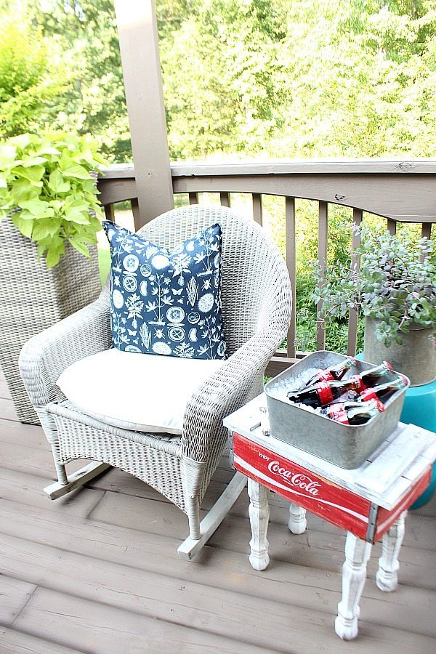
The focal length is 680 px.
closest to lens, the glass coke bottle at [325, 392] or the white seat cushion ... The glass coke bottle
camera depth of the railing baluster at [291, 269] ... 2.87 m
point [60, 521] depth from viewpoint ... 2.28 m
point [18, 285] or point [83, 378] in front ... Point [83, 378]
the blue throw pillow at [166, 294] camera depth ... 2.24 m
